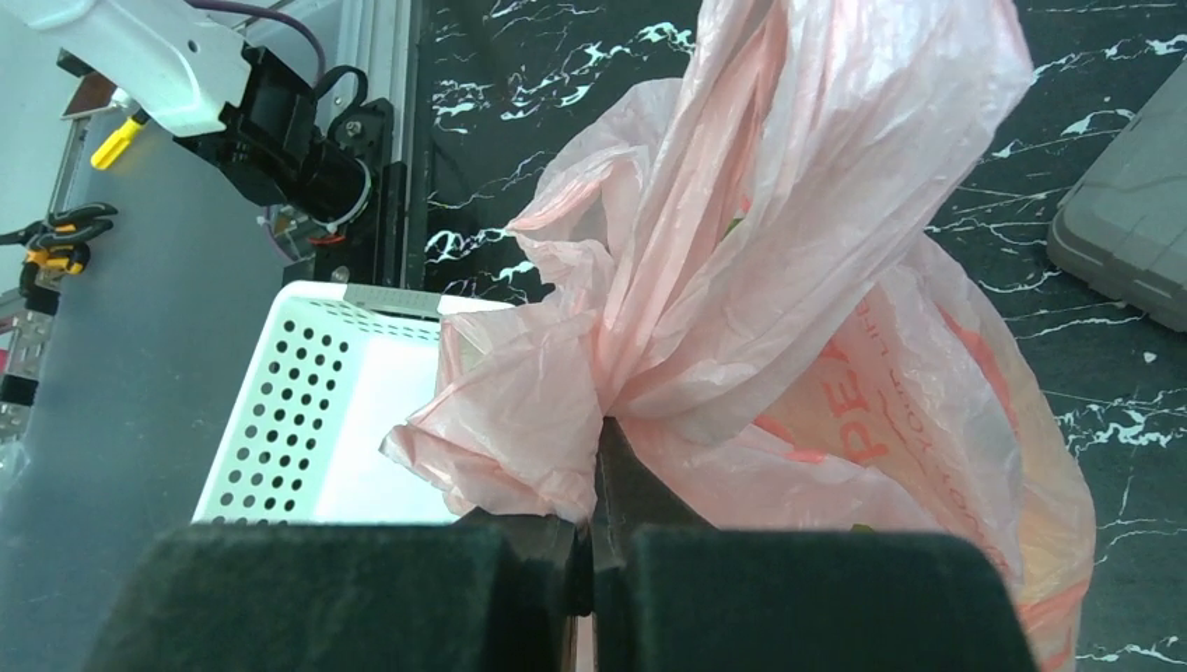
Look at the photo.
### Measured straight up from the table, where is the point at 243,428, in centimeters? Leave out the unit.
7.7

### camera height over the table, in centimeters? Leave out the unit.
34.0

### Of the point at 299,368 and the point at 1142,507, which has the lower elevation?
point at 1142,507

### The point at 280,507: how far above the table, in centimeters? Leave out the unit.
3.2

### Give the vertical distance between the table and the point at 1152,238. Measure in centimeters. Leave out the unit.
4.9

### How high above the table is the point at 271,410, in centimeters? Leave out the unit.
6.2

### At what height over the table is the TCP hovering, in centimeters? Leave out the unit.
20.9

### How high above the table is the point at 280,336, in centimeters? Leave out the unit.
7.3

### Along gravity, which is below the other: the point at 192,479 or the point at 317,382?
point at 192,479

